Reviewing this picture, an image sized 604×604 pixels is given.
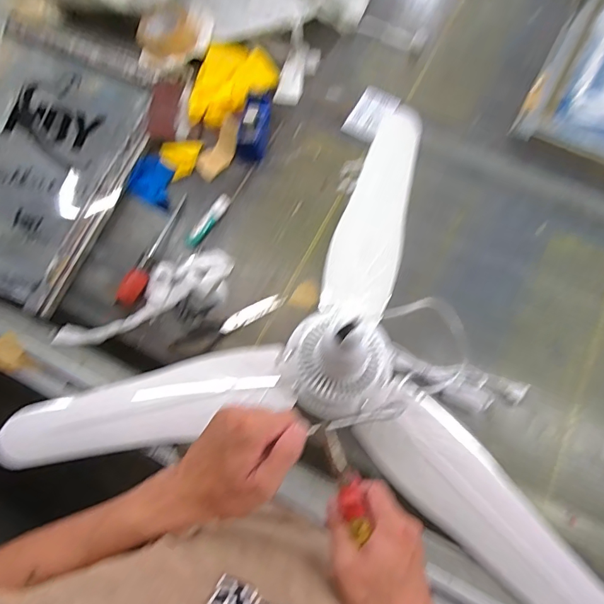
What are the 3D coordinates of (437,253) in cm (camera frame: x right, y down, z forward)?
(24.0, -8.6, 76.8)

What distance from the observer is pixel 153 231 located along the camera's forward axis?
792 mm

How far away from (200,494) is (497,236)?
25.94 inches

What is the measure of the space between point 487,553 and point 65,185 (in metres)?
0.869

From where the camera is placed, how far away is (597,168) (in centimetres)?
80.9

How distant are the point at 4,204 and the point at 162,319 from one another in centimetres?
36.8

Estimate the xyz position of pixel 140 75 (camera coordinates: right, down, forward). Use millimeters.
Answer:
(-317, -445, 850)

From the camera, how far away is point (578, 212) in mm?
778

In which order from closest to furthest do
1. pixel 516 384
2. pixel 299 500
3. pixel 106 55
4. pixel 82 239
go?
pixel 299 500 < pixel 516 384 < pixel 82 239 < pixel 106 55

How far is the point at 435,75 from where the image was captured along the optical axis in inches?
35.01

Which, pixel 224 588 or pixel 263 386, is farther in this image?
pixel 263 386

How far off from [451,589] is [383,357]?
0.327 m

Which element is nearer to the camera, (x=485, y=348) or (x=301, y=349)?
(x=301, y=349)

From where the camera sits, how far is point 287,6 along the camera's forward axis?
889mm

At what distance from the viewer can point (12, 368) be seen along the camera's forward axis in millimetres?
673

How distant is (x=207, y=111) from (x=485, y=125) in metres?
0.541

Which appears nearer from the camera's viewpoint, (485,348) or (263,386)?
(263,386)

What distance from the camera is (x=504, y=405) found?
688 mm

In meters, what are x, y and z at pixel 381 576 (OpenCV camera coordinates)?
(0.063, 0.218, 0.344)

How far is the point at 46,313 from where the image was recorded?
71.7 centimetres

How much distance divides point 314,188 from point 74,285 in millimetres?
458

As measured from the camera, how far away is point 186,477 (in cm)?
36.3

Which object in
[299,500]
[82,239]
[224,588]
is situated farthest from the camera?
[82,239]
